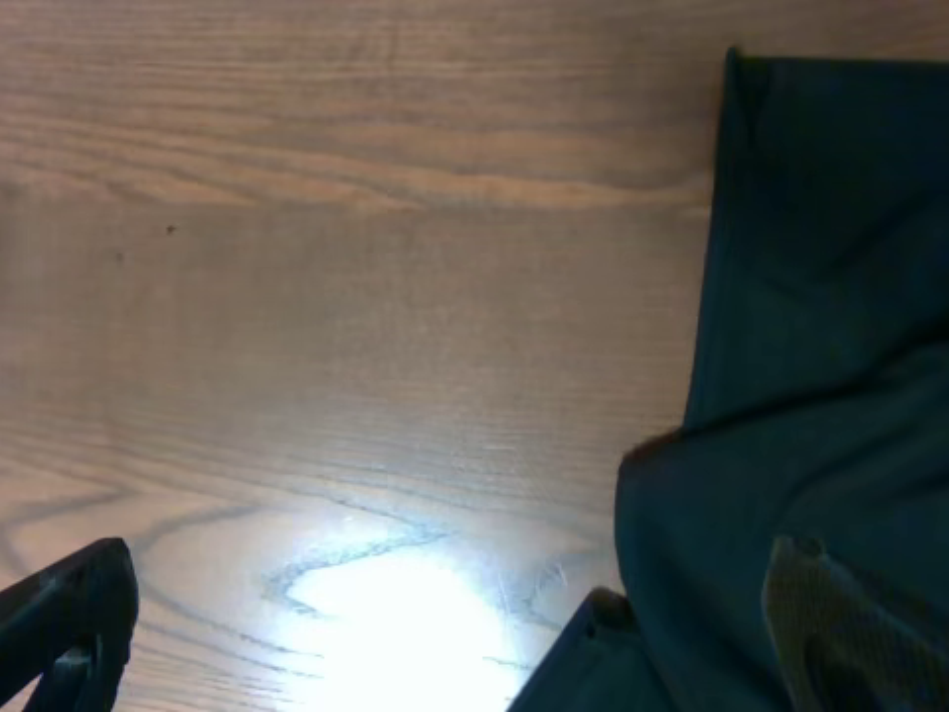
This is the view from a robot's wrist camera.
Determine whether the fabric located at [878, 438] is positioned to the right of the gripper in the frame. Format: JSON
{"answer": true}
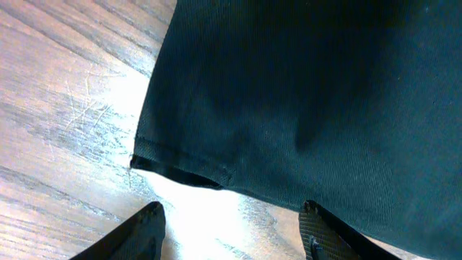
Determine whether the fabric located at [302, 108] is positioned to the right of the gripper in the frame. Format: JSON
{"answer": true}
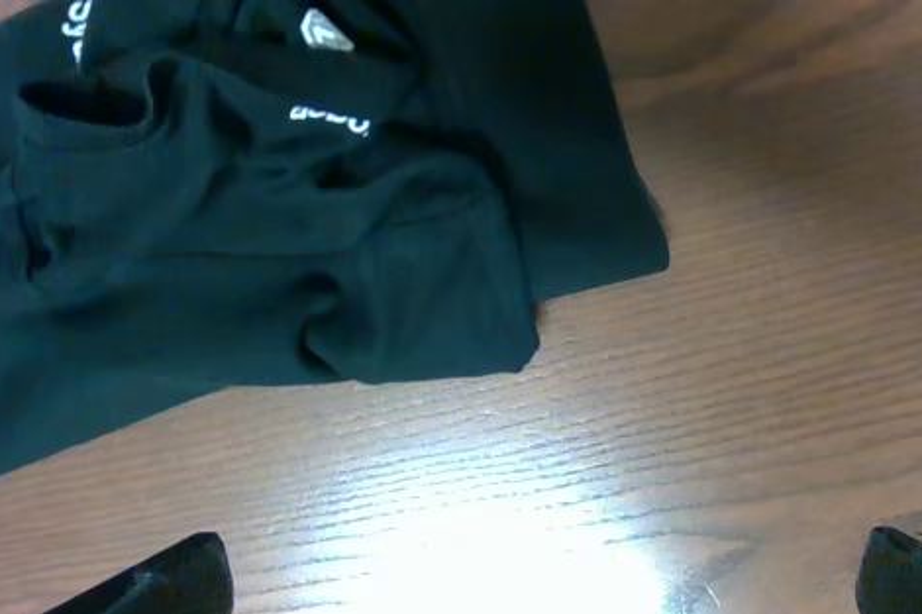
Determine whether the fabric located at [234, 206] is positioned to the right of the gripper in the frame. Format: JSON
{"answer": false}
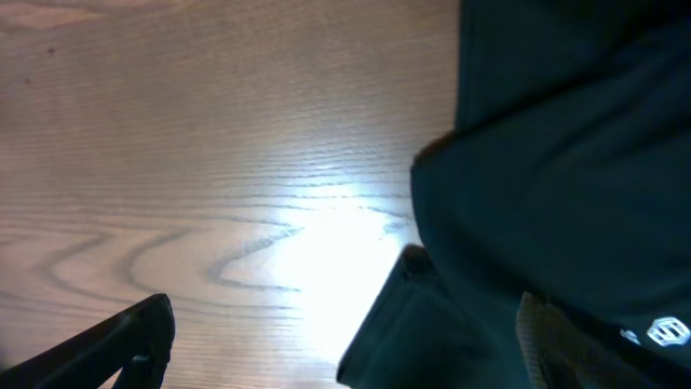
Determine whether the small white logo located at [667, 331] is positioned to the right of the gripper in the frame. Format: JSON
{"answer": true}
